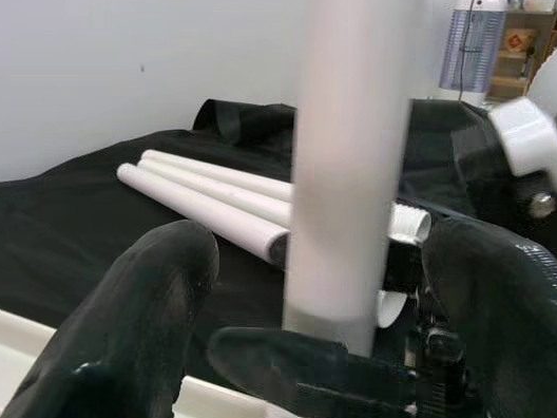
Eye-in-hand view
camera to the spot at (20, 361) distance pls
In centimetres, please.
27.3 centimetres

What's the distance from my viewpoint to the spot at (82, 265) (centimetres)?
38.1 centimetres

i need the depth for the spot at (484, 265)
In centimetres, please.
7.6 centimetres

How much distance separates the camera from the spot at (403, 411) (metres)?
0.129 metres

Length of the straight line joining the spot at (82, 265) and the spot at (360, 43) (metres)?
0.333 metres

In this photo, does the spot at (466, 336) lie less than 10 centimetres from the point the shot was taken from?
yes

